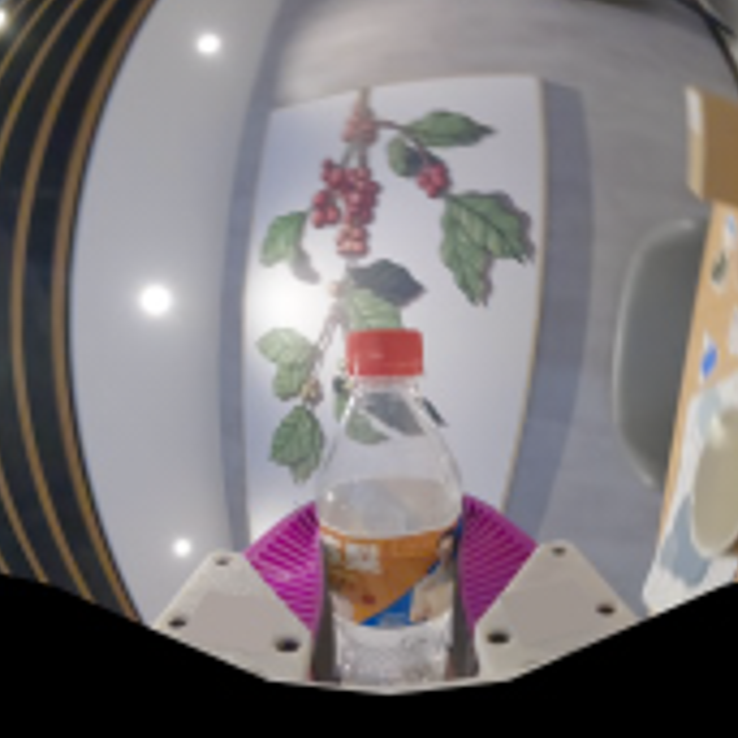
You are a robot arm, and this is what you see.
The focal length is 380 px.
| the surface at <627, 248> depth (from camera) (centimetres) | 95.7 |
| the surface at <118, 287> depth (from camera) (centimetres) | 135.8 |
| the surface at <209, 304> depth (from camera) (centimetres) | 178.5 |
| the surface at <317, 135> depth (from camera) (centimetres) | 136.4 |
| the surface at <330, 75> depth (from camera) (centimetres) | 133.9 |
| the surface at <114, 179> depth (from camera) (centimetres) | 118.6 |
